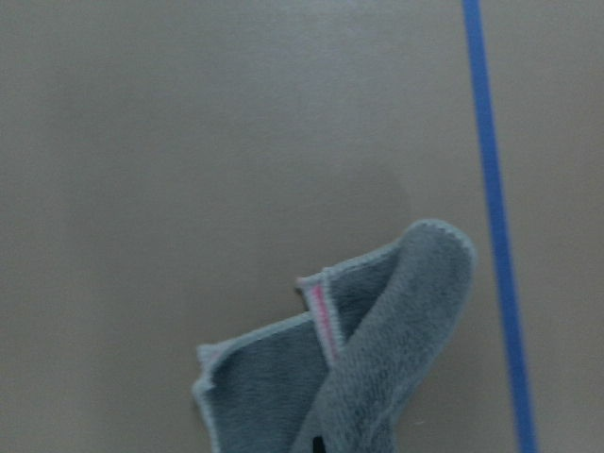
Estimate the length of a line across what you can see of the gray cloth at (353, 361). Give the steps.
Actual size ≈ 13.3 cm
Edge pixels: (210, 431), (460, 310)
Apparent size = √((460 - 210)² + (431 - 310)²) = 278 px
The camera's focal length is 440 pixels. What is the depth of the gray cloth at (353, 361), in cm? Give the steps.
Distance from the camera = focal length · actual size / apparent size = 440 · 13.3 / 278 = 21.1 cm
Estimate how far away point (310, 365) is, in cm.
21.4
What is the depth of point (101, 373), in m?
0.205
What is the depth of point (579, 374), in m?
0.225
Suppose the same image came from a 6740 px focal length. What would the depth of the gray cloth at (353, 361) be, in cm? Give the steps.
Distance from the camera = focal length · actual size / apparent size = 6740 · 13.3 / 278 = 322.5 cm
